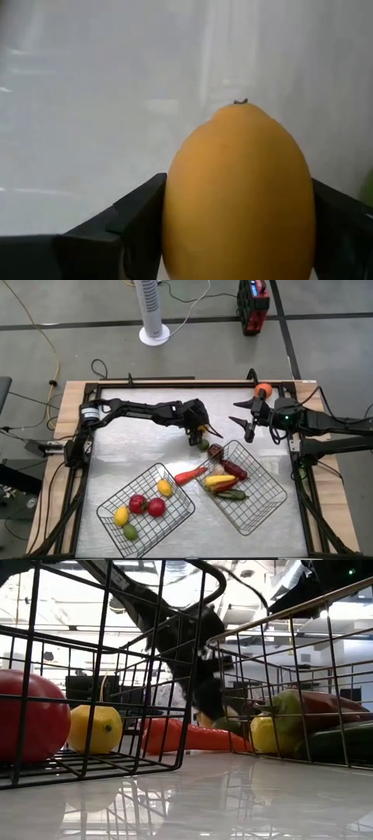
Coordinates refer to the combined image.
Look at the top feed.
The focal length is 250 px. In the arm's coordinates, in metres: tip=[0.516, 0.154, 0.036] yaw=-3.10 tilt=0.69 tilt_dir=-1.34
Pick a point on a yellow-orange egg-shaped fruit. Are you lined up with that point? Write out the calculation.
Yellow-orange egg-shaped fruit: pixel (238, 194)
Spot straight below the gripper: (230, 186)
Offset right in the image ≈ 0.005 m
Offset up in the image ≈ -0.008 m
Image right, in the arm's axes = (cos(yaw), sin(yaw)) = (cos(-3.10), sin(-3.10)) = (-0.999, -0.042)
Image up, in the arm's axes = (-sin(yaw), cos(yaw)) = (0.042, -0.999)
Move = offset right × image right + offset up × image up = 0.005 × (-0.999, -0.042) + (-0.008) × (0.042, -0.999) = (-0.005, 0.008) m
New position = tip + move = (0.516, 0.154) + (-0.005, 0.008) = (0.511, 0.162) m
Distance to move = √((-0.005)² + 0.008²) = 0.009 m
Lined up (within 0.02 m)? 0.009 < 0.02, so yes
